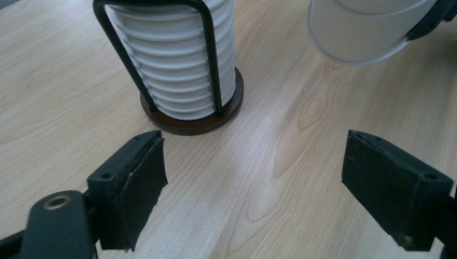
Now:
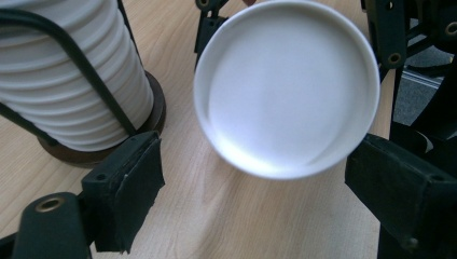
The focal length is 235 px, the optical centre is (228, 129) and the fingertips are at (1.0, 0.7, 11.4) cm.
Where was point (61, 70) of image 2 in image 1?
[192, 43]
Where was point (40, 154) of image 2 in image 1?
[140, 118]
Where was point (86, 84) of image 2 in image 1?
[204, 58]
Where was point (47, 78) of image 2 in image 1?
[180, 48]
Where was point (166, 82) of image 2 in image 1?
[244, 73]
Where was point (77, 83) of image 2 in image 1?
[197, 56]
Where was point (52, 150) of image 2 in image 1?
[152, 115]
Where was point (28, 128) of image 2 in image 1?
[142, 93]
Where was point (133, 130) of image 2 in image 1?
[220, 106]
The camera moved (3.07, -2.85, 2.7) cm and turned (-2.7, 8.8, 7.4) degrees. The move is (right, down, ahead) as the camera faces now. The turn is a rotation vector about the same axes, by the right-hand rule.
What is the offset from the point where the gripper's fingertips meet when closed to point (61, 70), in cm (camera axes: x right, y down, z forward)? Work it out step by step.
Same point in image 1: (192, 43)
Lens distortion: small
Without the rotation = (192, 43) rotated by (2.7, -8.8, -7.4) degrees = (141, 35)
Disparity in x = 141 - 61 = 80 px
Pixels from centre = 141 - 228 = -87 px
Depth = (focal length * move right - pixels from centre * move ahead) / disparity = (235 * 3.07 - (-87) * 2.7) / 80 = (721.45 - (-234.9)) / 80 = 956.35 / 80 = 12.0 cm
Right of the camera = (x - centre x) * depth / focal length = (61 - 228) * 12.0 / 235 = -8.5 cm
Down from the camera = (y - centre y) * depth / focal length = (70 - 129) * 12.0 / 235 = -3.0 cm
From the fingertips = (right, down, depth) - fingertips = (-8.5, -3.0, 12.0) - (1.0, 0.7, 11.4) = (-9.5, -3.7, 0.6) cm
Between the fingers? no
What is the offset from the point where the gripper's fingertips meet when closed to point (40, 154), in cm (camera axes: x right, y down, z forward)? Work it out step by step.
Same point in image 1: (140, 118)
Lens distortion: small
Without the rotation = (140, 118) rotated by (2.7, -8.8, -7.4) degrees = (94, 120)
Disparity in x = 94 - 40 = 54 px
Pixels from centre = 94 - 228 = -134 px
Depth = (focal length * move right - pixels from centre * move ahead) / disparity = (235 * 3.07 - (-134) * 2.7) / 54 = (721.45 - (-361.8)) / 54 = 1083.25 / 54 = 20.1 cm
Right of the camera ≈ -16.3 cm
Down from the camera ≈ 2.2 cm
From the fingertips = (right, down, depth) - fingertips = (-16.3, 2.2, 20.1) - (1.0, 0.7, 11.4) = (-17.3, 1.5, 8.7) cm
Between the fingers? no
